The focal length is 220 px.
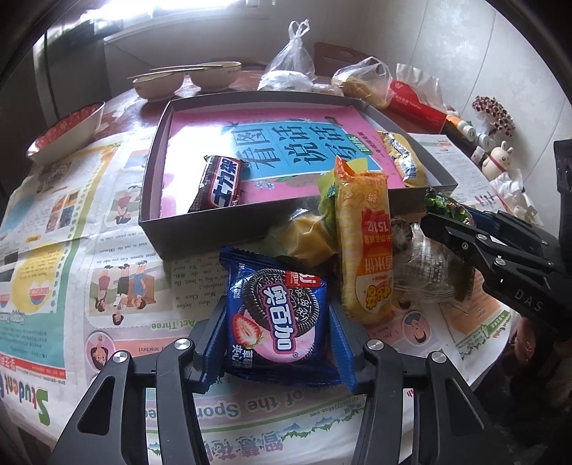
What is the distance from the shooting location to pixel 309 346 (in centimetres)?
9.6

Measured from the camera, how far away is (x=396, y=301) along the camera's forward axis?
0.141 m

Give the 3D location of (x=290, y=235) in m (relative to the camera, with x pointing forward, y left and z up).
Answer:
(0.123, -0.005, 0.005)

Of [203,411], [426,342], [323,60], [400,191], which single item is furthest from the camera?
[323,60]

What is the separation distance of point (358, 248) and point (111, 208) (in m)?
0.204

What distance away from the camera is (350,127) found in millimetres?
274

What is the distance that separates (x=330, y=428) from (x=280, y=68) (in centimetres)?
60.0

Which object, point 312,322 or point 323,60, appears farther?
point 323,60

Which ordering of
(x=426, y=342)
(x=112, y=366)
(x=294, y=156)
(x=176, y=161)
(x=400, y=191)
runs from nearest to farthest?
(x=112, y=366) < (x=426, y=342) < (x=400, y=191) < (x=176, y=161) < (x=294, y=156)

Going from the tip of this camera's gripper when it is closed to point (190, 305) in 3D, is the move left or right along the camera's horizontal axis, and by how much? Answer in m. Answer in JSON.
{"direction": "left", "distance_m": 0.055}

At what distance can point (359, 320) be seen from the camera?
0.107m

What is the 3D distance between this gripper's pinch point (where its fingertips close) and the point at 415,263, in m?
0.095

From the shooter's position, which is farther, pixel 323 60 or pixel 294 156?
pixel 323 60

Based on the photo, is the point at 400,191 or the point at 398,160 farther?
the point at 398,160

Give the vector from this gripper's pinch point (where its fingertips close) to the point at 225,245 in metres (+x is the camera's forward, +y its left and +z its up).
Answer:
(0.015, 0.038, 0.035)

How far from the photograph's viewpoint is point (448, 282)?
120 mm

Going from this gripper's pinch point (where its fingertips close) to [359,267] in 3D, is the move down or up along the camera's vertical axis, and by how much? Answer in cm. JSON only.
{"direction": "up", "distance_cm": 2.3}

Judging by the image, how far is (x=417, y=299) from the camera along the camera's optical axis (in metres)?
0.143

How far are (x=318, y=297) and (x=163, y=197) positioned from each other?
137 mm

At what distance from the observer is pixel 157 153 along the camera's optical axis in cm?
16.4

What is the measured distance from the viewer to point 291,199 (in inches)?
5.00

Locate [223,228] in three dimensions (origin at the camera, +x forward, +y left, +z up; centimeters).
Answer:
(13.0, 3.5, 1.0)

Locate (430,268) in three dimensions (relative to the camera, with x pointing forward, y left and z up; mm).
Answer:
(125, -101, -16)

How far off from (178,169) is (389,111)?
51.6 centimetres

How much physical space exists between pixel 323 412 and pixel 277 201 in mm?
123

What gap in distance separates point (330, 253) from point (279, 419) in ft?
0.322

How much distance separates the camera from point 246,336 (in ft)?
0.310
